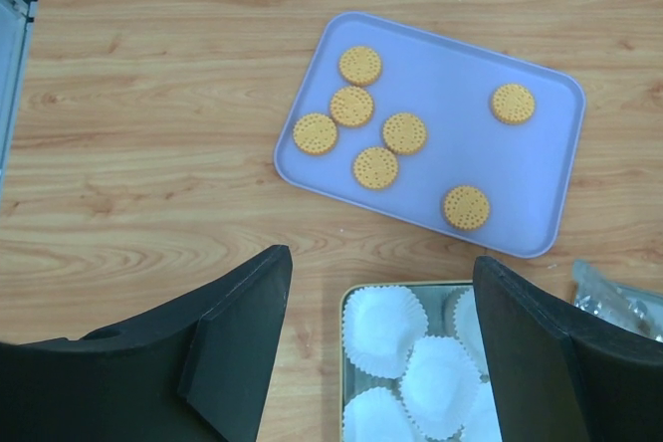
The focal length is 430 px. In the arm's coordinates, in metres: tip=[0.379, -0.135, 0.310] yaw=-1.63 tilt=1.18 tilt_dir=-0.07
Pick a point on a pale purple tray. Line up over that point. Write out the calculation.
Pale purple tray: pixel (444, 74)
Spot straight below the gripper: (375, 312)
Error right in the image ≈ 0.073 m
Error up in the image ≈ 0.270 m
Image right, in the arm's axes = (cos(yaw), sin(yaw)) = (cos(-1.63), sin(-1.63)) = (-0.059, -0.998)
Image up, in the arm's axes = (-sin(yaw), cos(yaw)) = (0.998, -0.059)
Move = error right × image right + error up × image up = 0.073 × (-0.059, -0.998) + 0.270 × (0.998, -0.059) = (0.265, -0.089) m
Target = tip + move = (0.379, -0.135) + (0.265, -0.089) = (0.644, -0.224) m
Distance to move = √(0.265² + (-0.089)²) = 0.280 m
Already lined up (within 0.02 m)? 0.280 ≥ 0.02, so no
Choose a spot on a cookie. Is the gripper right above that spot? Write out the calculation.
Cookie: pixel (402, 130)
Spot straight below the gripper: (375, 312)
Error right in the image ≈ 0.026 m
Error up in the image ≈ 0.193 m
Image right, in the arm's axes = (cos(yaw), sin(yaw)) = (cos(-1.63), sin(-1.63)) = (-0.059, -0.998)
Image up, in the arm's axes = (-sin(yaw), cos(yaw)) = (0.998, -0.059)
Move = error right × image right + error up × image up = 0.026 × (-0.059, -0.998) + 0.193 × (0.998, -0.059) = (0.191, -0.037) m
Target = tip + move = (0.379, -0.135) + (0.191, -0.037) = (0.570, -0.172) m
Distance to move = √(0.191² + (-0.037)²) = 0.195 m
Lined up (within 0.02 m)? 0.195 ≥ 0.02, so no
